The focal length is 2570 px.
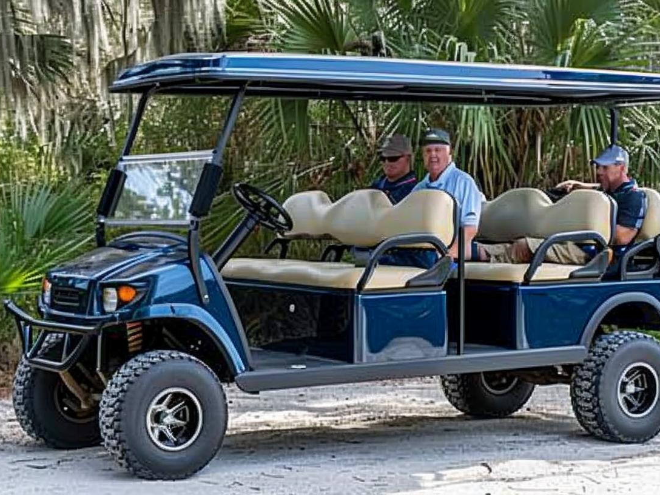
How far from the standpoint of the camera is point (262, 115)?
17587mm

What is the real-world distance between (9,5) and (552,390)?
488 cm

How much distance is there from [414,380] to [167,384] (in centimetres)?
705

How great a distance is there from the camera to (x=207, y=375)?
11.4 metres

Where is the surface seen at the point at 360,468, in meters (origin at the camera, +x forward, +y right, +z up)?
(11.72, 0.14, -1.01)

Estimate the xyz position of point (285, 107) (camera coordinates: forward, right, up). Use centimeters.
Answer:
(1717, -30, 94)

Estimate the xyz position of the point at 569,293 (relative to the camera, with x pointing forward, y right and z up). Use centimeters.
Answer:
(1301, 122, -24)

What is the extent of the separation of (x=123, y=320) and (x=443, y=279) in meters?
1.80

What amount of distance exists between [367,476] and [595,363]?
218 cm

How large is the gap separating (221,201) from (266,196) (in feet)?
19.0

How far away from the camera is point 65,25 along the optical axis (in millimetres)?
18863

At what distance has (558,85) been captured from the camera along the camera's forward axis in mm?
12888

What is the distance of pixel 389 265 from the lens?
12.8m

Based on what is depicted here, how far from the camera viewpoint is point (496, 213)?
577 inches

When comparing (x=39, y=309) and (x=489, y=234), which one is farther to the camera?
(x=489, y=234)

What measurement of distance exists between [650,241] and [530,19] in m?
4.45

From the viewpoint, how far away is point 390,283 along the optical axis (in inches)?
470

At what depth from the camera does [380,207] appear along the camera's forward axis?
1292cm

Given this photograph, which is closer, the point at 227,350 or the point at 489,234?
the point at 227,350

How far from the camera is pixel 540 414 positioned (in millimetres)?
15138
